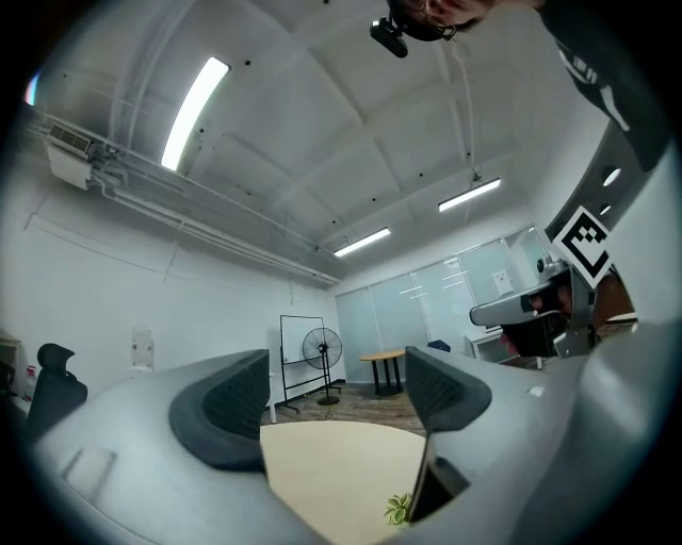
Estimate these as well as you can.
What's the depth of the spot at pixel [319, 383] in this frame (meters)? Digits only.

3.158

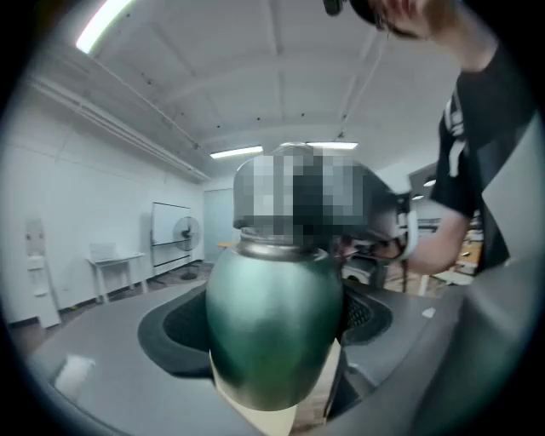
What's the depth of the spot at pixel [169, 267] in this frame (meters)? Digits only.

2.550

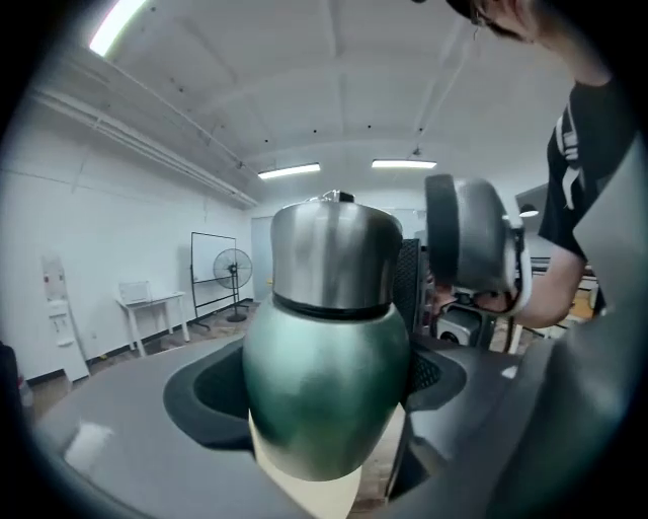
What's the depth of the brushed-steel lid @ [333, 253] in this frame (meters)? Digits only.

0.066

